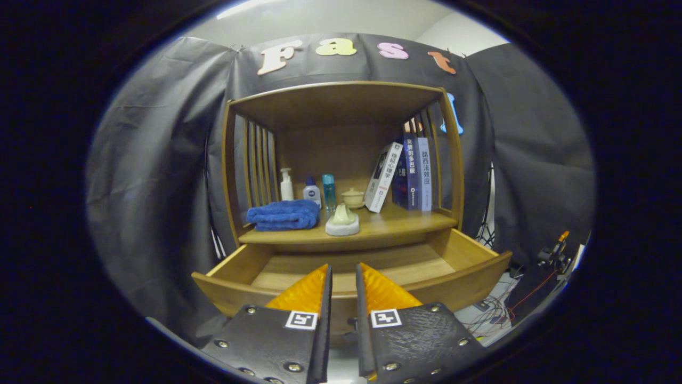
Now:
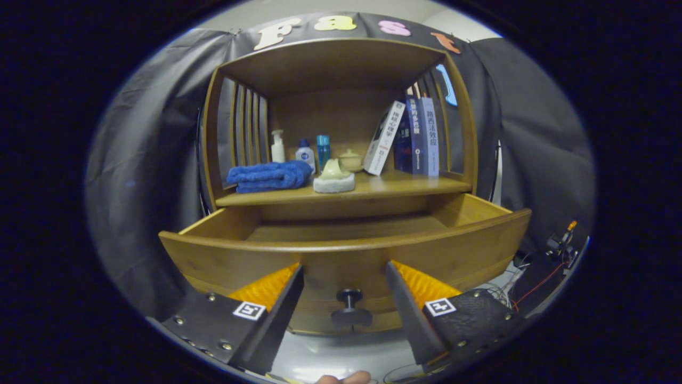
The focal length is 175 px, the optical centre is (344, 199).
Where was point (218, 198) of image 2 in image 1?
[240, 236]
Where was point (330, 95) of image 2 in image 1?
[333, 131]
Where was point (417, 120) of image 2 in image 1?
[413, 160]
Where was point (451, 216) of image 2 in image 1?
[441, 246]
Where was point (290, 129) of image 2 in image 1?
[296, 164]
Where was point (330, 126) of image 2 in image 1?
[332, 162]
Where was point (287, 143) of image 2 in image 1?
[295, 180]
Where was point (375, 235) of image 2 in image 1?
[376, 265]
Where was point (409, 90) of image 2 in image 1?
[406, 126]
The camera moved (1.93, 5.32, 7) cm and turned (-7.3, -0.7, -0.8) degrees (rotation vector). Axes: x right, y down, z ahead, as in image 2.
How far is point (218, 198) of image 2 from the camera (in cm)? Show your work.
In image 1: (240, 236)
Lens distortion: too large to triangulate
Depth: about 30.5 cm
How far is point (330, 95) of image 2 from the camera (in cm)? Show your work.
In image 1: (333, 131)
Lens distortion: too large to triangulate
Depth: about 54.8 cm
